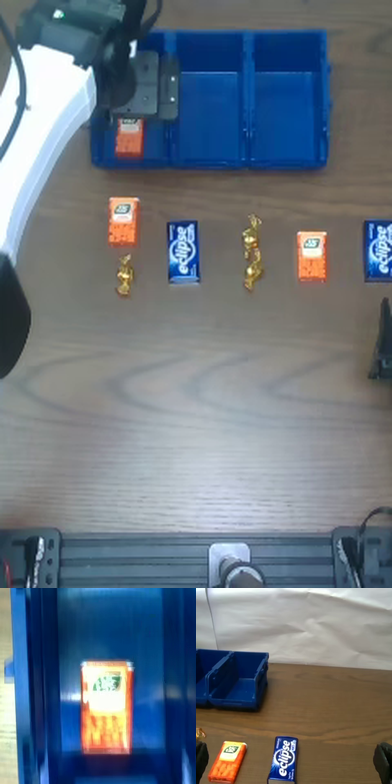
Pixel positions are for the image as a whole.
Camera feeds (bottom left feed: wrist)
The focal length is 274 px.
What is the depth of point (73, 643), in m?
0.210
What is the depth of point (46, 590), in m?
0.173
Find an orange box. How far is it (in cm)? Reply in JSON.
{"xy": [105, 707], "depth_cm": 16.6}
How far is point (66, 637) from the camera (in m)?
0.210
